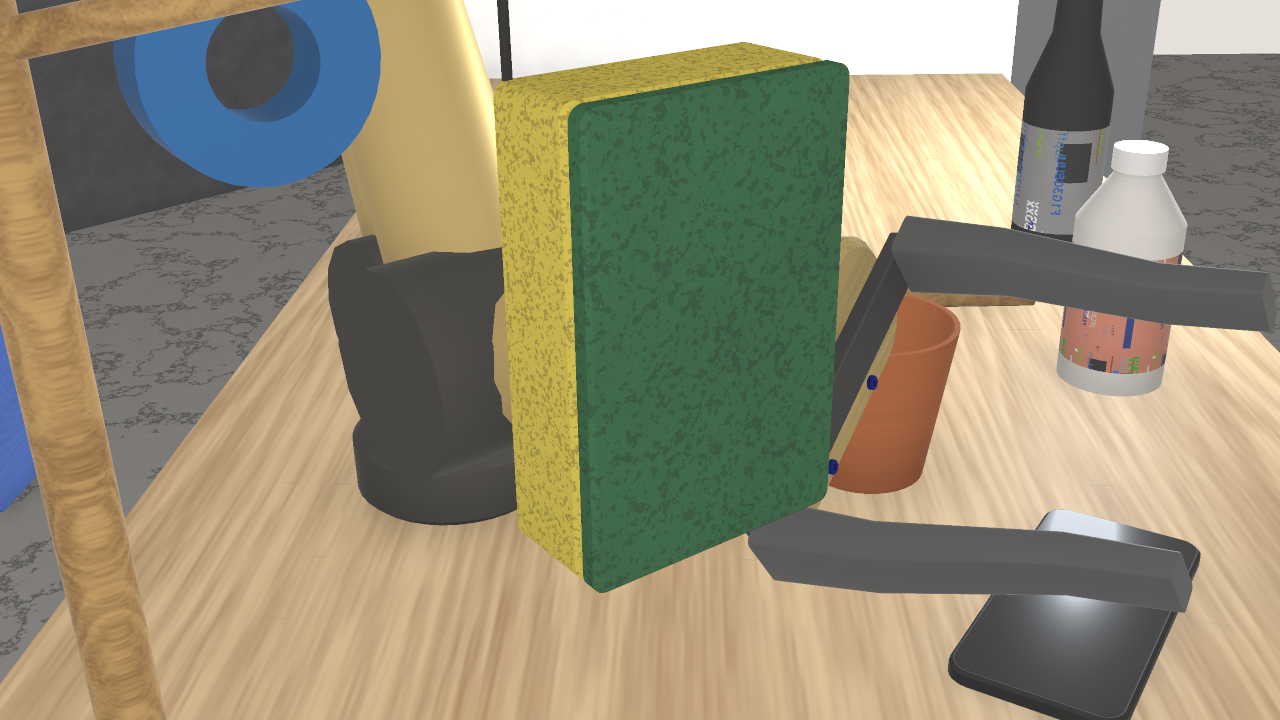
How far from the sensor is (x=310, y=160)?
1.215 feet

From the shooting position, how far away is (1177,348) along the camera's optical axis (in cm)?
84.9

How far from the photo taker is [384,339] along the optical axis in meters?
0.474

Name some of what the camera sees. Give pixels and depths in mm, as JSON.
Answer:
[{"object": "bottle", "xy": [1135, 230], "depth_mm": 746}]

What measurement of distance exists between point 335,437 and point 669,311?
20.71 inches

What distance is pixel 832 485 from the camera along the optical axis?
2.277 feet

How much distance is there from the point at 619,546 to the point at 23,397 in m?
0.134

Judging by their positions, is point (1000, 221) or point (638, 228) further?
point (1000, 221)

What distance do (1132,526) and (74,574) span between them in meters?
0.517

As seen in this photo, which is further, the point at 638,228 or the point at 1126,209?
the point at 1126,209

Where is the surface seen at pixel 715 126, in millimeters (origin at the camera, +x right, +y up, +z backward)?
(15, 46, -258)

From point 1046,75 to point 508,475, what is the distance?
1.623 feet

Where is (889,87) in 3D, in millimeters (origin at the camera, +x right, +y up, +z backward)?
(294, 321, -1541)

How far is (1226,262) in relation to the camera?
2994 mm

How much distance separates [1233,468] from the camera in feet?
2.314

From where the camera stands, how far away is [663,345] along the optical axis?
0.880ft

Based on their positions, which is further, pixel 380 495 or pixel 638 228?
pixel 380 495

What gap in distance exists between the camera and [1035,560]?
32.8cm
